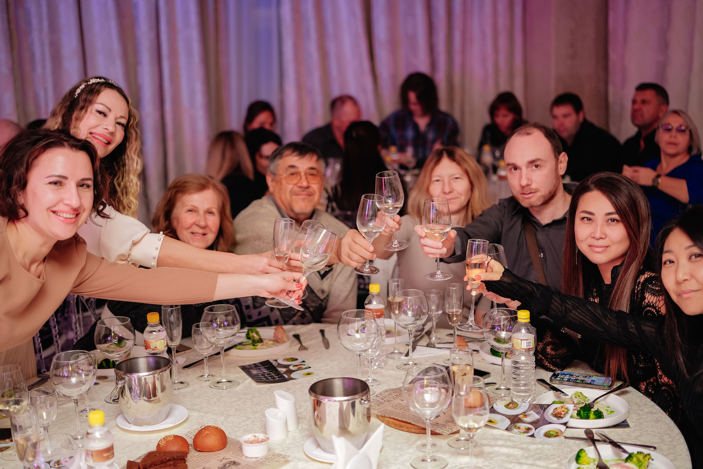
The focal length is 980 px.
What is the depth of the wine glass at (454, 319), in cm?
279.2
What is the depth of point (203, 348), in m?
2.689
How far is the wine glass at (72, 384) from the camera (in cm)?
226.1
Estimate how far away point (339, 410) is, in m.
2.151
